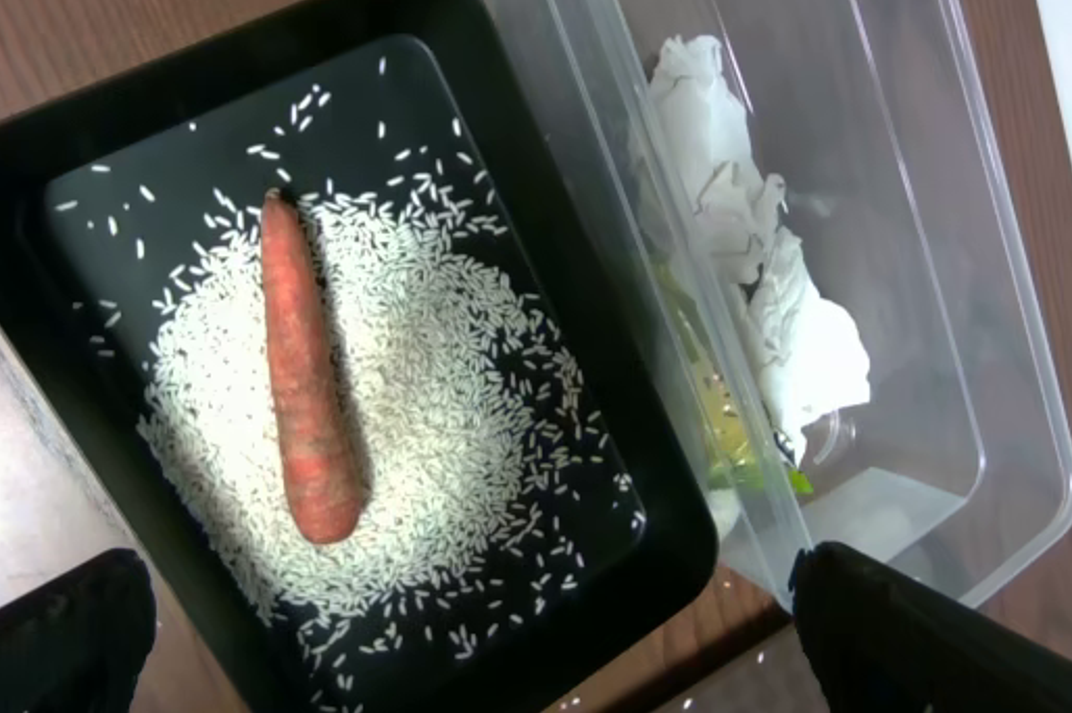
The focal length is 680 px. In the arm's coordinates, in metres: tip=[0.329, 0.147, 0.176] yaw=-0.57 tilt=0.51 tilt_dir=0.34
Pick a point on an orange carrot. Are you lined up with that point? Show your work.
Orange carrot: at (322, 484)
Spot straight below the gripper: (320, 409)
Gap right in the picture ~ 0.000 m
Gap up in the picture ~ -0.028 m
Picture right, in the arm's axes = (cos(yaw), sin(yaw)) = (cos(-0.57), sin(-0.57)) = (0.842, -0.540)
Picture up, in the arm's axes = (-sin(yaw), cos(yaw)) = (0.540, 0.842)
Move = gap right * picture right + gap up * picture up = 0.000 * (0.842, -0.540) + (-0.028) * (0.540, 0.842) = (-0.015, -0.024) m
Target = tip + move = (0.329, 0.147) + (-0.015, -0.024) = (0.314, 0.123) m
Length of the move = sqrt((-0.015)**2 + (-0.024)**2) = 0.028 m
Lined up (within 0.02 m)? 0.028 >= 0.02, so no
